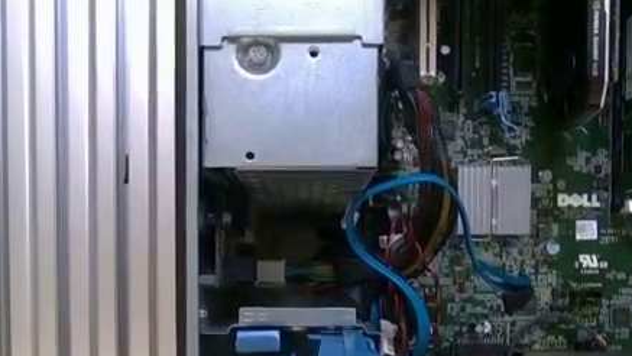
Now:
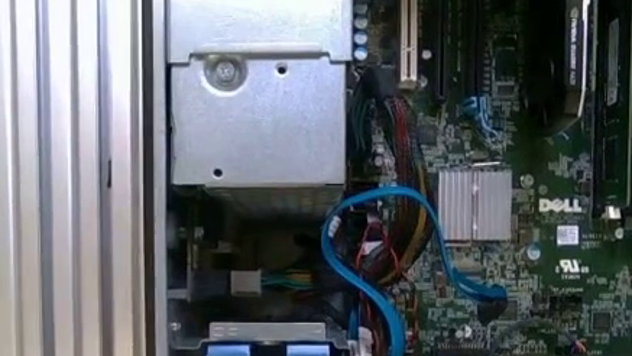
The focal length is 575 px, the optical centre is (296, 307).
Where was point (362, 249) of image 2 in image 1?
[382, 244]
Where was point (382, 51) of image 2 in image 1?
[400, 47]
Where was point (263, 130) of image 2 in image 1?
[295, 114]
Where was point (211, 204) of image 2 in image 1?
[238, 192]
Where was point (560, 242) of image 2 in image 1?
[579, 237]
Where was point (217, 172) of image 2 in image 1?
[249, 155]
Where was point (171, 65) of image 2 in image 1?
[203, 48]
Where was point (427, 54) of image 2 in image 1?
[446, 49]
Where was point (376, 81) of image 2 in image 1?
[398, 74]
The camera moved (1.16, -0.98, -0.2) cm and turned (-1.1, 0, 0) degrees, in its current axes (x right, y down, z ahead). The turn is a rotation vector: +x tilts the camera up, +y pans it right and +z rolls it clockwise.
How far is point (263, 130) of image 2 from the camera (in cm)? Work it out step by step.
Same point in image 1: (295, 114)
Lens distortion: small
With the camera's turn undone = (295, 114) rotated by (1.1, 0, 0) degrees = (295, 102)
Shift in x = 295 - 263 = 32 px
Pixels from centre = 295 - 296 = -1 px
Depth = (focal length · move right - pixels from centre · move ahead) / shift = (575 · 1.16 - (-1) · (-0.2)) / 32 = (667 - 0.2) / 32 = 666.8 / 32 = 20.8 cm
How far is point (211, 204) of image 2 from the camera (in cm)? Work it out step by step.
Same point in image 1: (238, 192)
Lens distortion: small
With the camera's turn undone = (238, 192) rotated by (1.1, 0, 0) degrees = (238, 180)
Shift in x = 238 - 211 = 27 px
Pixels from centre = 238 - 296 = -58 px
Depth = (focal length · move right - pixels from centre · move ahead) / shift = (575 · 1.16 - (-58) · (-0.2)) / 27 = (667 - 11.6) / 27 = 655.4 / 27 = 24.3 cm
